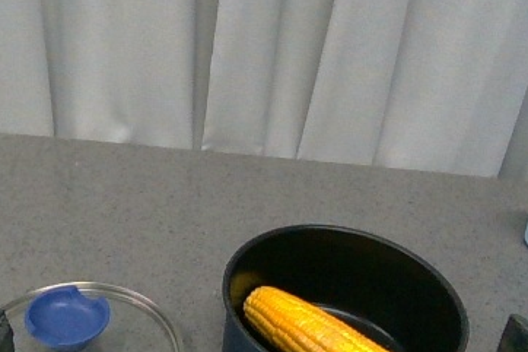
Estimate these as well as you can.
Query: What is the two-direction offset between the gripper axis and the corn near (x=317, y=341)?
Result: 71 mm right, then 200 mm down
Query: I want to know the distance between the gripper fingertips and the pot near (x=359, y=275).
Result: 397 mm
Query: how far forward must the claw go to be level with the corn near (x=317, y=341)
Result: 226 mm
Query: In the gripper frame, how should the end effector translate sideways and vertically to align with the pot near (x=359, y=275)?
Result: 123 mm right, then 208 mm down
